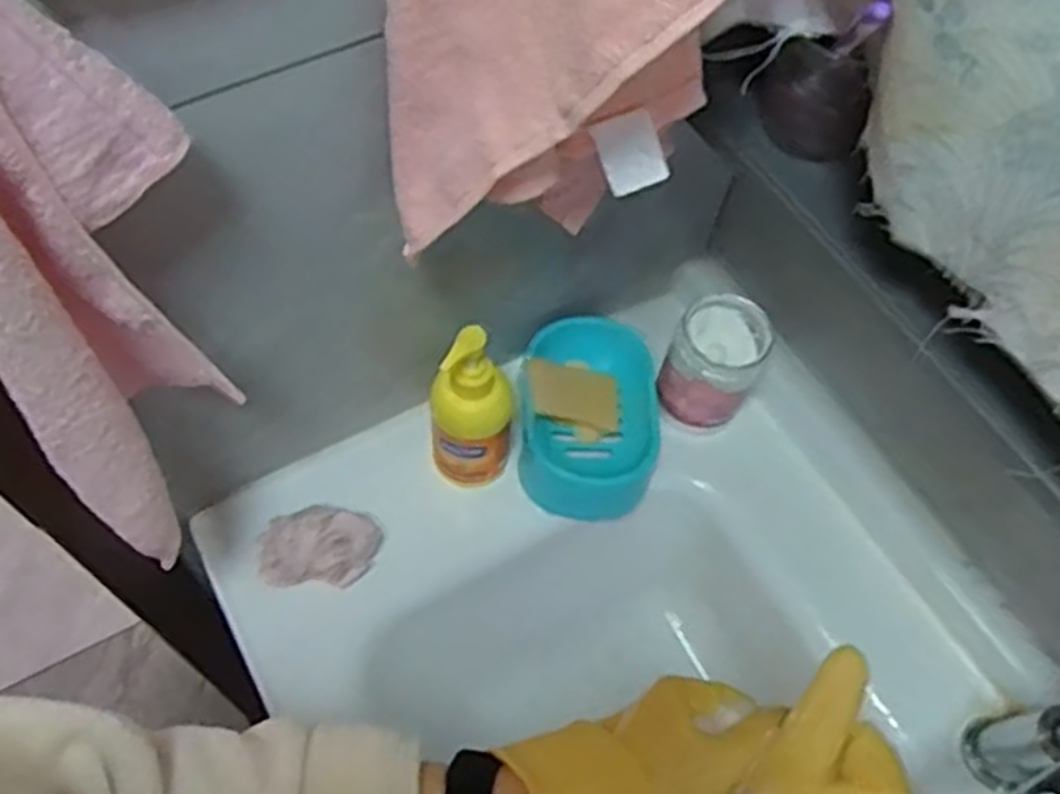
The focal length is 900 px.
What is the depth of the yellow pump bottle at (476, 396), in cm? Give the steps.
Edge pixels: (470, 324), (470, 487)
Real size ≈ 12.2 cm
Apparent size = 487 - 324 = 163 px
Depth = focal length * real size / apparent size = 900 * 12.2 / 163 = 67.4 cm
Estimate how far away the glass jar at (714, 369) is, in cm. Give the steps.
Edge pixels: (743, 296), (686, 425)
Real size ≈ 11.6 cm
Apparent size = sqrt((743 - 686)^2 + (425 - 296)^2) = 141 px
Depth = focal length * real size / apparent size = 900 * 11.6 / 141 = 74.0 cm
